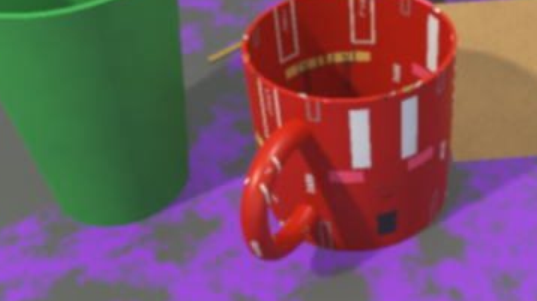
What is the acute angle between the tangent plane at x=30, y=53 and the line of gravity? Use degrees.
6 degrees.

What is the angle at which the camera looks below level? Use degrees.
40 degrees.

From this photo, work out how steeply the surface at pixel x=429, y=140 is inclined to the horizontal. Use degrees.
89 degrees.

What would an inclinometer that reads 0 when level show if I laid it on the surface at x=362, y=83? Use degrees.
89 degrees.

